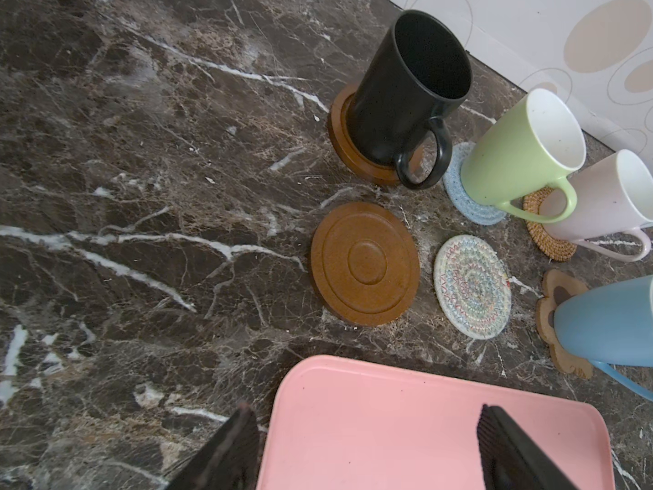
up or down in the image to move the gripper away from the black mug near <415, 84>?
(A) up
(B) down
(B) down
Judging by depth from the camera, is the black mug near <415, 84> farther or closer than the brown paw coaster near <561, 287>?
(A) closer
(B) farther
(A) closer
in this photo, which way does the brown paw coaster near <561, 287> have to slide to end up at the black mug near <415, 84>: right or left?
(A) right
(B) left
(B) left
